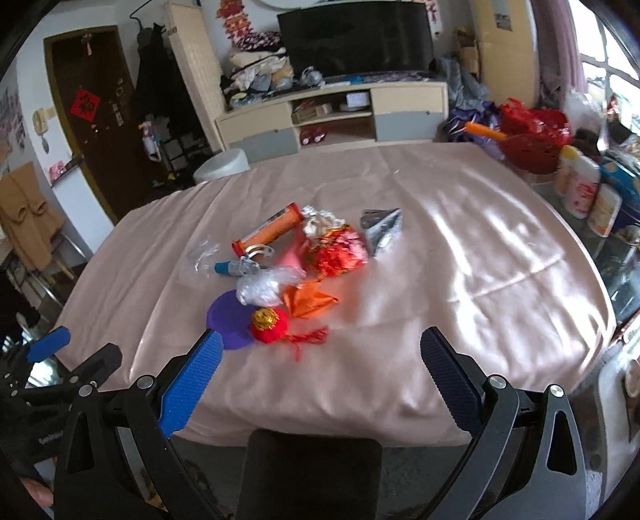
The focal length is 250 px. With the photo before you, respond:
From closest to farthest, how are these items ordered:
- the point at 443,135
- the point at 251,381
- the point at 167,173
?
1. the point at 251,381
2. the point at 443,135
3. the point at 167,173

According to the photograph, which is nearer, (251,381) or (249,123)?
(251,381)

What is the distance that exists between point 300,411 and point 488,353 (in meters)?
0.167

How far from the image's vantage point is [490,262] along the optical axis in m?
0.231

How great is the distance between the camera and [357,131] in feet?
5.018

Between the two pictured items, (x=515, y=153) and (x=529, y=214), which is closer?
(x=529, y=214)

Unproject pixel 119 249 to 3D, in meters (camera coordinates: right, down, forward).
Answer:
(-0.494, -0.035, 0.458)

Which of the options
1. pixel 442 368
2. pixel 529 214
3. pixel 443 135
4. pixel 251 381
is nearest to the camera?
pixel 442 368

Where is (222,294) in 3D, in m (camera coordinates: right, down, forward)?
(-0.111, 0.036, 0.264)

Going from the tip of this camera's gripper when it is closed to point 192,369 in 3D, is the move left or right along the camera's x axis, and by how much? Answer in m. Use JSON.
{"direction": "left", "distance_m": 0.051}

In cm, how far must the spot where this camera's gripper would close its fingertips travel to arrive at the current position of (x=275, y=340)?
10.0

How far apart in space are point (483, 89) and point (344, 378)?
6.000 feet

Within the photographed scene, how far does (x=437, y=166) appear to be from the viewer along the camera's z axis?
40.2 cm

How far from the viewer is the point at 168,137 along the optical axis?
5.475 ft

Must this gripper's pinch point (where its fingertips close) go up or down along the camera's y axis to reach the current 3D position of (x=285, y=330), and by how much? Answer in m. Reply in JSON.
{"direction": "down", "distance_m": 0.024}

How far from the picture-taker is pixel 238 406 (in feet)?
0.604

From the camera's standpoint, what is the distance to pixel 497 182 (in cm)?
33.0

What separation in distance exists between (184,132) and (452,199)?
2.132 m

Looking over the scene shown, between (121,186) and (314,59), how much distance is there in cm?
193.3

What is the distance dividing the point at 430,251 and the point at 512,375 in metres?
0.165

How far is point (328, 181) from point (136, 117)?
91.21 inches

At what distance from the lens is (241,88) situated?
1.338 meters

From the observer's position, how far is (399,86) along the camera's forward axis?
3.648 feet

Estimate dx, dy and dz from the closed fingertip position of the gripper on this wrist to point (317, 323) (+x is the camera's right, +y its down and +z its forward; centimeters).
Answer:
(-0.4, 2.0, 10.1)

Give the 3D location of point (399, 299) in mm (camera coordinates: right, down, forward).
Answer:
(77, 35, 230)

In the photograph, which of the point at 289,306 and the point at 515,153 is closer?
the point at 289,306

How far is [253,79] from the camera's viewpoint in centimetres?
131.0
